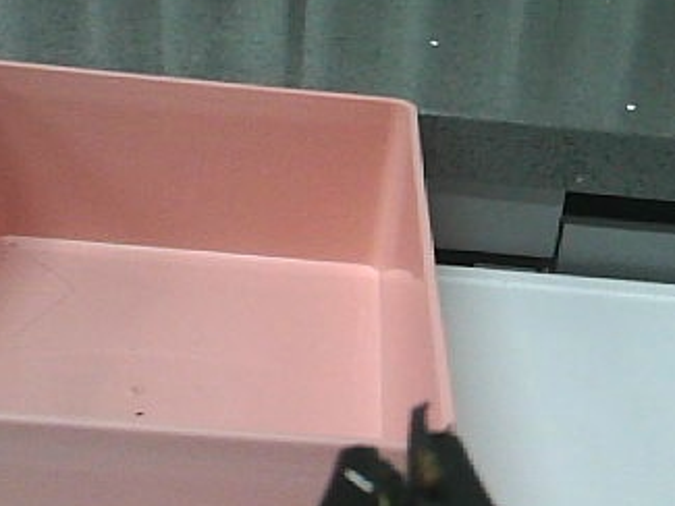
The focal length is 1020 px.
Please report the distance between the lens and pixel <219, 206>. Reply in plain English.

Estimated at 57.4 centimetres.

Pixel <597, 152> vs pixel <171, 502>, which is nearer the lens? Reply in plain English.

The nearer one is pixel <171, 502>.

What's the straight distance from pixel <190, 488> over to pixel <646, 504>? Reply in plain English.

Roughly 22.0 centimetres in a straight line.

Distance of pixel <561, 231> from the lens? Reply in plain English.

60.9 centimetres from the camera.

How far into the scene is pixel <190, 488>, counting from the camera? Reply in plain English.

It's roughly 28.3 centimetres from the lens.

In terms of distance from the camera, does pixel <331, 245> exceed pixel <646, 504>? (yes/no)

yes

how far between pixel <219, 206> and pixel <561, 231>
Reply in plain English.

Estimated: 20.4 centimetres.

